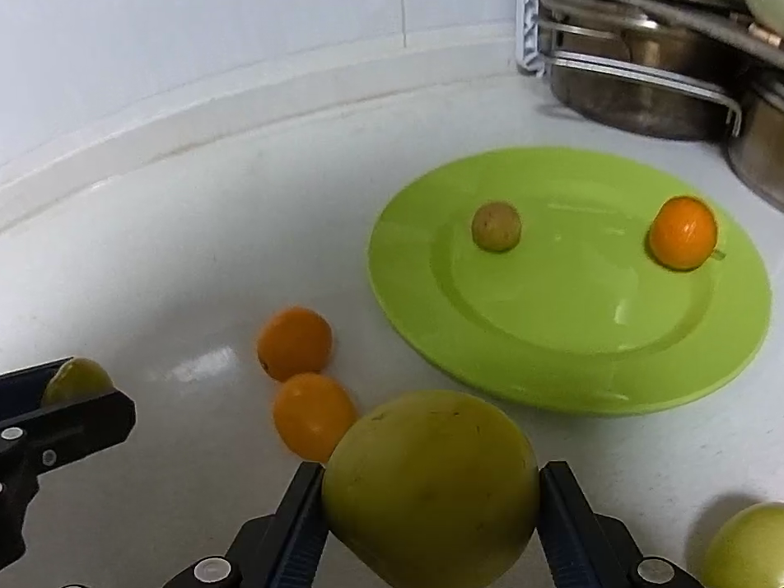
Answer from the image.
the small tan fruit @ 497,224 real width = 27 mm
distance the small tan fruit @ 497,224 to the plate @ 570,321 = 67 mm
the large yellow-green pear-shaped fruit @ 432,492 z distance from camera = 94 mm
